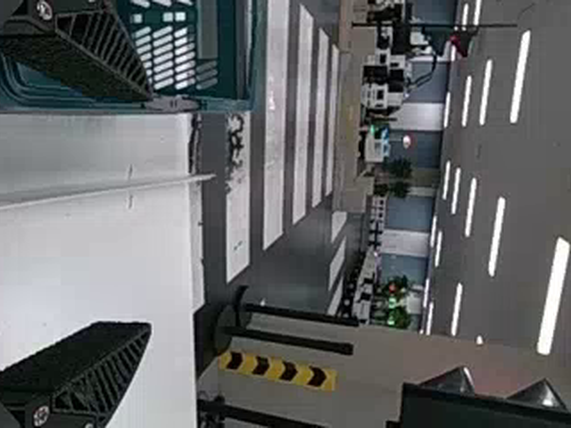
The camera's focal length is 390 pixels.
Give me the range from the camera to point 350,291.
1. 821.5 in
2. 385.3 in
2

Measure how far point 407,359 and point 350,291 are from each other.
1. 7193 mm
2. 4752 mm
1

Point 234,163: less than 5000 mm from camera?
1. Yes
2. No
1

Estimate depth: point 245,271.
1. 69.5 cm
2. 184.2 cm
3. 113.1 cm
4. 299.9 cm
4

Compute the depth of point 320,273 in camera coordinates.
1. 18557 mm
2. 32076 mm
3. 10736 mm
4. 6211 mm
4

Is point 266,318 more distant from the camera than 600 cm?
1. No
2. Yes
1

